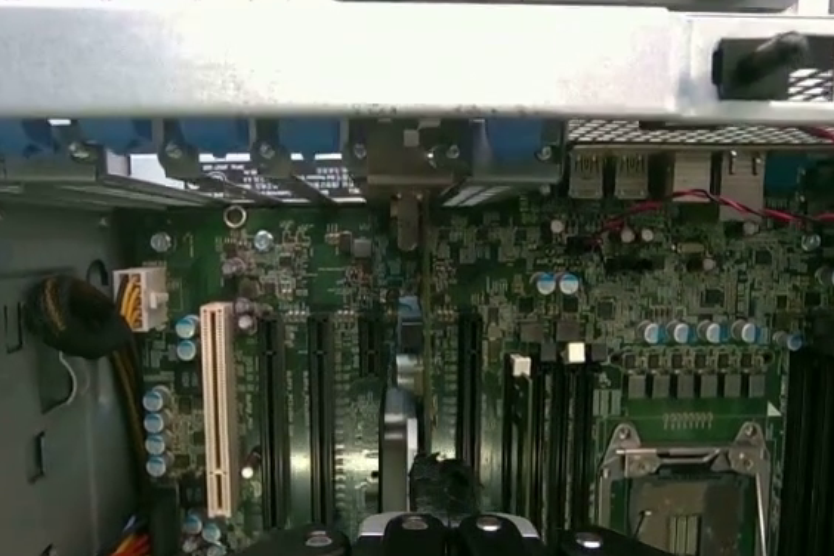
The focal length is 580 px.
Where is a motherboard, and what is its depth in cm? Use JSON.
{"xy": [589, 343], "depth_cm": 23.0}
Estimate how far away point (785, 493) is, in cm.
25.4
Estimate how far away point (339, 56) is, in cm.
8.7
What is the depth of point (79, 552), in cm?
20.5
